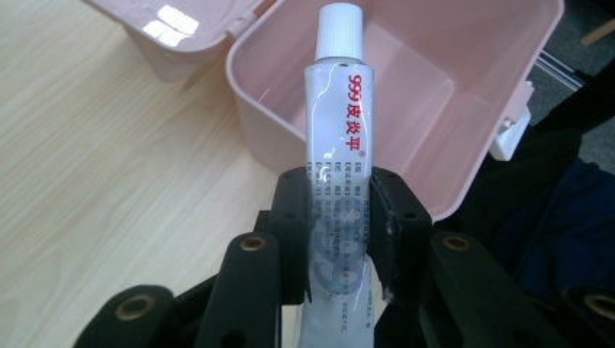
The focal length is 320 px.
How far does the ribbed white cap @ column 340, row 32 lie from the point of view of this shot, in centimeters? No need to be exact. about 10 cm
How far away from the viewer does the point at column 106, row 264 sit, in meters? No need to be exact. about 0.26 m
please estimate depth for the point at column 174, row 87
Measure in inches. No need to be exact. about 12 in
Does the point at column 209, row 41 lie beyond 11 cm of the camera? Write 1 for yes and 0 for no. 1
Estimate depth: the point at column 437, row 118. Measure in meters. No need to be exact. about 0.33 m
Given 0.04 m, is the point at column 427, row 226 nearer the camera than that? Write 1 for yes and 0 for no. 0
